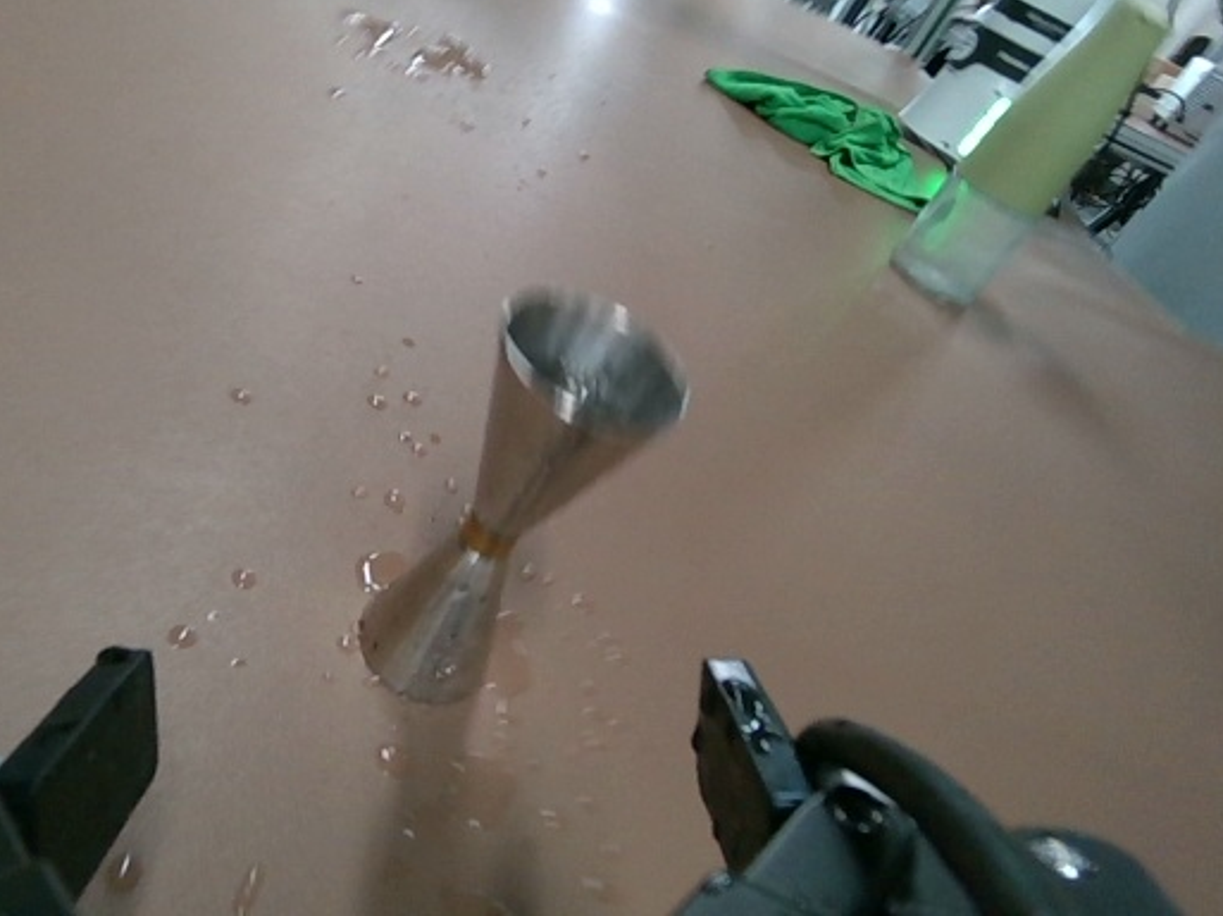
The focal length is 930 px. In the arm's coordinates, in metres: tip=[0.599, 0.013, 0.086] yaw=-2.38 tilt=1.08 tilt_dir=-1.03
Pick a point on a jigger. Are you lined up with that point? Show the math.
Jigger: at (516, 499)
Where the gripper would land if lowered straight down: (307, 909)
Error right in the image: about 0.027 m
Error up in the image: about 0.074 m
Image right, in the arm's axes = (cos(yaw), sin(yaw)) = (cos(-2.38), sin(-2.38)) = (-0.724, -0.690)
Image up, in the arm's axes = (-sin(yaw), cos(yaw)) = (0.690, -0.724)
Move = error right * image right + error up * image up = 0.027 * (-0.724, -0.690) + 0.074 * (0.690, -0.724) = (0.032, -0.072) m
Target = tip + move = (0.599, 0.013) + (0.032, -0.072) = (0.631, -0.059) m
Distance to move = sqrt(0.032^2 + (-0.072)^2) = 0.079 m
Lined up (within 0.02 m)? 0.079 >= 0.02, so no
